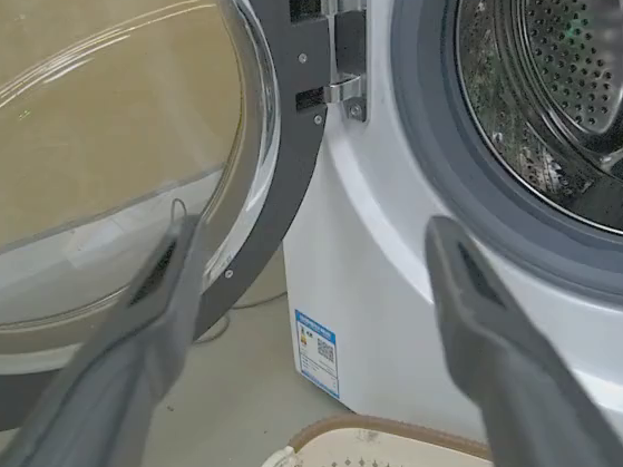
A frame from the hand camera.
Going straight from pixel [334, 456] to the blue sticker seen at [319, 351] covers 6.5 in.
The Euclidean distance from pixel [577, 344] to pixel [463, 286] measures 15.7 in.
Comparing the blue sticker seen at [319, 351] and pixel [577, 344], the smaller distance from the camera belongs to pixel [577, 344].
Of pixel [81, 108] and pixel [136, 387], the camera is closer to pixel [136, 387].
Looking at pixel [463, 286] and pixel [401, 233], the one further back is pixel [401, 233].
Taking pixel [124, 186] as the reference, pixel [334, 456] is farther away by 5.2 in.
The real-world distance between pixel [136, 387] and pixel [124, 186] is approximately 14.0 in.
